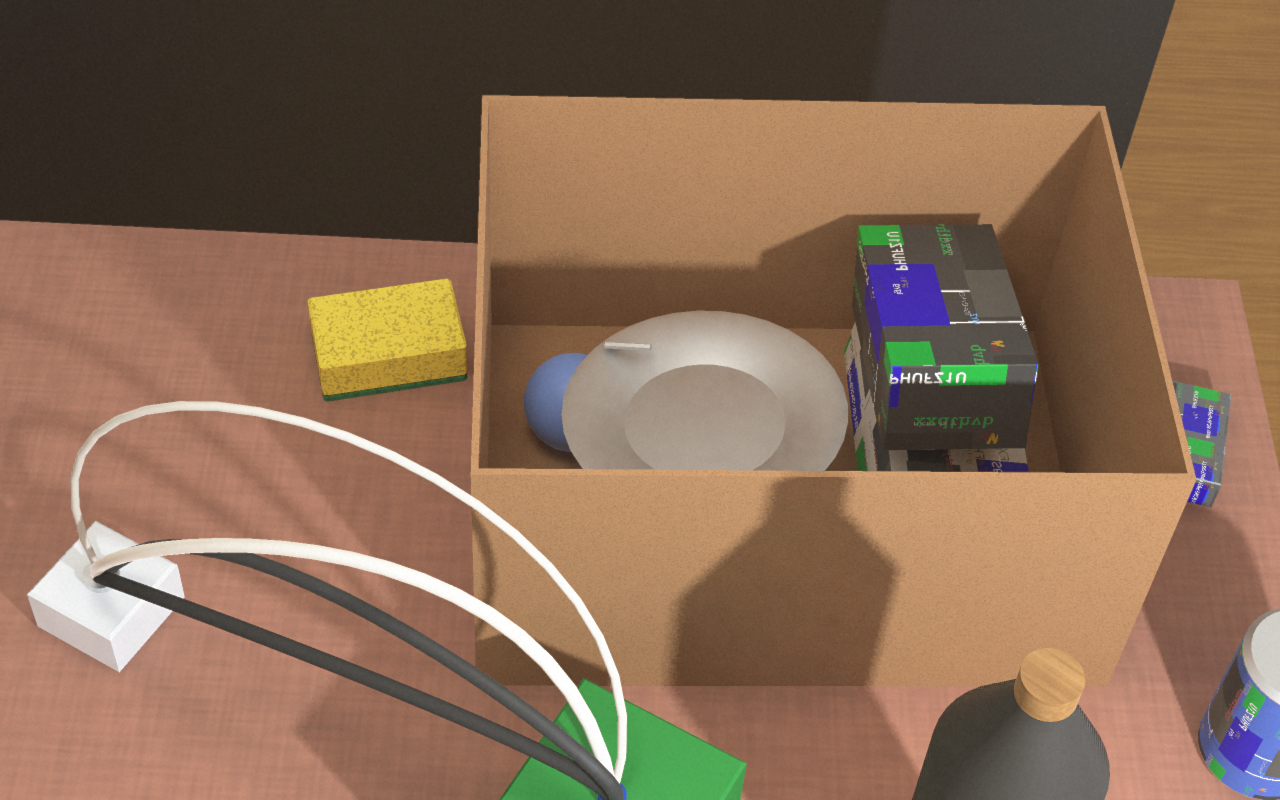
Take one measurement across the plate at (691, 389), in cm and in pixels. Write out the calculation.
Real size ~ 17.9 cm
Opposite edges: (566, 389), (844, 391)
Size in the image = sqrt((844 - 566)**2 + (391 - 389)**2) = 278 px
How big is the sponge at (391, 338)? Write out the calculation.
Real size ~ 10.2 cm
Opposite edges: (314, 350), (462, 328)
Size in the image = sqrt((462 - 314)**2 + (350 - 328)**2) = 150 px
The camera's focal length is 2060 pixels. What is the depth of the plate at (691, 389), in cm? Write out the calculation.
Depth = focal length * real size / size in the image = 2060 * 17.9 / 278 = 132.6 cm
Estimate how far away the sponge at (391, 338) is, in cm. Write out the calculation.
Depth = focal length * real size / size in the image = 2060 * 10.2 / 150 = 140.1 cm
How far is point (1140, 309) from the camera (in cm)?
123.3
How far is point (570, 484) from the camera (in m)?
1.127
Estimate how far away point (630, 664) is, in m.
1.274
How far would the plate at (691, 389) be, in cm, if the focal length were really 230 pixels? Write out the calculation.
Depth = focal length * real size / size in the image = 230 * 17.9 / 278 = 14.8 cm
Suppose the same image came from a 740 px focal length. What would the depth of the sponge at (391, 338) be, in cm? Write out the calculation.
Depth = focal length * real size / size in the image = 740 * 10.2 / 150 = 50.3 cm
